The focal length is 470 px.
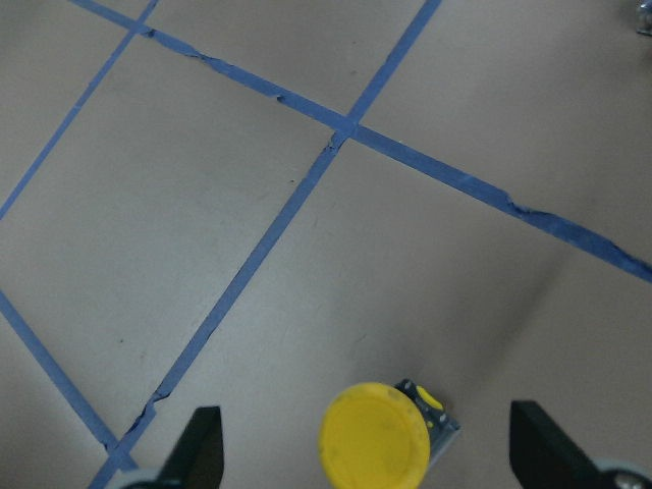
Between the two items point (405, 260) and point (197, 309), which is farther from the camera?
point (197, 309)

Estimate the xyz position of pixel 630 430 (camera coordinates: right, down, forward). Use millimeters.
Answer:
(122, 78, 192)

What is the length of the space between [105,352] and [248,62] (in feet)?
0.732

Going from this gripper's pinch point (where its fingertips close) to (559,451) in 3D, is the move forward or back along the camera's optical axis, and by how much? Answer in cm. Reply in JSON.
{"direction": "back", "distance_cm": 4.5}

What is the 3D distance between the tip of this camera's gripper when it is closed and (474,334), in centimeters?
8.9

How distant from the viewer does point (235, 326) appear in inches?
10.94

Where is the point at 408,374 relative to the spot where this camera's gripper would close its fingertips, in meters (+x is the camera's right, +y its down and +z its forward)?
(0.027, 0.006, 0.073)

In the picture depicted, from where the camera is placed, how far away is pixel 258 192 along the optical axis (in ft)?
0.987

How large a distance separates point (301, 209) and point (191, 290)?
3.46 inches

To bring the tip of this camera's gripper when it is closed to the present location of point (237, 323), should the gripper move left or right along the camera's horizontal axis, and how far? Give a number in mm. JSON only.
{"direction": "left", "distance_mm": 66}

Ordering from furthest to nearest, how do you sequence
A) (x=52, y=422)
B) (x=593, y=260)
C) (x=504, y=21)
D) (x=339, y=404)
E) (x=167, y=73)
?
(x=167, y=73)
(x=52, y=422)
(x=504, y=21)
(x=593, y=260)
(x=339, y=404)

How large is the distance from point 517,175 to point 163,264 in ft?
0.736

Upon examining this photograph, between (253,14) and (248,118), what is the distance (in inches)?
3.58

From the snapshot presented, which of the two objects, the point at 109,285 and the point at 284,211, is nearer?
the point at 284,211

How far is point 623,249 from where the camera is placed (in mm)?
212

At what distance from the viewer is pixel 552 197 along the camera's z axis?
0.758 feet

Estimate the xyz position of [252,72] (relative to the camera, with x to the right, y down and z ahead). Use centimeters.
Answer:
(-5.7, -12.0, 33.4)

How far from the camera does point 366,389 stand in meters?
0.160

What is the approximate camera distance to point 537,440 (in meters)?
0.127

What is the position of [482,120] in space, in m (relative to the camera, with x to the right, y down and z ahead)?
(0.082, -0.066, 0.257)

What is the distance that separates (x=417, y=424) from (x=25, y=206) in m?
0.377

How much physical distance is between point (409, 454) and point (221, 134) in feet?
0.819

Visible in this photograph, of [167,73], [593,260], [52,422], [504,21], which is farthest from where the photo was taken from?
[167,73]

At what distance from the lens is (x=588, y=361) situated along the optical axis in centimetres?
20.5

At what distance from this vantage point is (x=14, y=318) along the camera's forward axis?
0.353m

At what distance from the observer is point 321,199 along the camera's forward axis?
0.922ft
